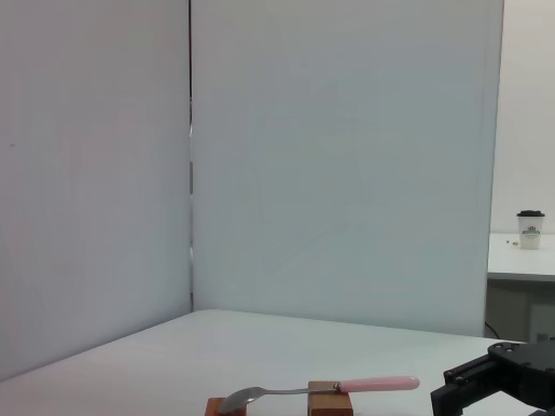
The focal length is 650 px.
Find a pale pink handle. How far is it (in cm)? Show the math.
Position in the image: (386, 382)
Opposite edges: (340, 386), (418, 382)
Size in pixels = √((418 - 340)² + (386 - 382)²) = 78 px
Physical size ≈ 6.3 cm
Distance from the camera = focal length · physical size / size in pixels = 650 · 6.3 / 78 = 52.5 cm
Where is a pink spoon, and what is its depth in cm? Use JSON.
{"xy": [240, 398], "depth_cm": 48.0}
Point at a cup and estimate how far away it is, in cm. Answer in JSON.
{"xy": [530, 220], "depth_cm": 234.8}
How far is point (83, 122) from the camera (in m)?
0.679
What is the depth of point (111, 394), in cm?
56.6
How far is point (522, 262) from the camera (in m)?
2.020
